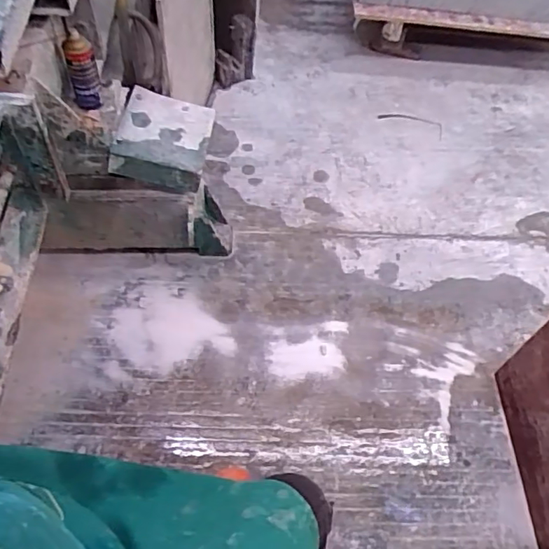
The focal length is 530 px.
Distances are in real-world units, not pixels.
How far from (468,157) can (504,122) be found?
257mm

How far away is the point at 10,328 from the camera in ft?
2.789

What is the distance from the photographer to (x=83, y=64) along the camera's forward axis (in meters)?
1.198

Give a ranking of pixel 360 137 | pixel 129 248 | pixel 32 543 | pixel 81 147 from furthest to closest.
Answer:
pixel 360 137 > pixel 129 248 > pixel 81 147 > pixel 32 543

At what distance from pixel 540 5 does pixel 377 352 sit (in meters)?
1.468

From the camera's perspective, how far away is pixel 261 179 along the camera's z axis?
175.5 centimetres

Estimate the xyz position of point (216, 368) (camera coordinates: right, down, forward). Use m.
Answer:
(-0.151, 0.243, 1.365)

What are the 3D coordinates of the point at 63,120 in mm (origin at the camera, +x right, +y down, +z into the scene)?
(-465, -340, 1166)

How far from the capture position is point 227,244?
1.567 m

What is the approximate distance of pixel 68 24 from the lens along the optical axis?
123.1 centimetres

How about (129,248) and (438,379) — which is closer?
(438,379)

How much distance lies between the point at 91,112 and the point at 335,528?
1.129m

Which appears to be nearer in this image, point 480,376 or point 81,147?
point 81,147

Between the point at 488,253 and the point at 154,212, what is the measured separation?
3.288 ft

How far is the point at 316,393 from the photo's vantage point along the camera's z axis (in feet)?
4.394

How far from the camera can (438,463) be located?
1257mm

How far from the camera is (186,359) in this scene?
4.485 ft

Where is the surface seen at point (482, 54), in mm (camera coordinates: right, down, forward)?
(870, -920, 2218)

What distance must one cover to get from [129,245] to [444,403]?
37.24 inches

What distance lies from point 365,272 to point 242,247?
37.0 centimetres

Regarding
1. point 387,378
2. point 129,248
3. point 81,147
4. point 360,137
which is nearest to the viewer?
point 81,147

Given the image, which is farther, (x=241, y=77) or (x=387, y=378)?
(x=241, y=77)

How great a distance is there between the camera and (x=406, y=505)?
1.204m
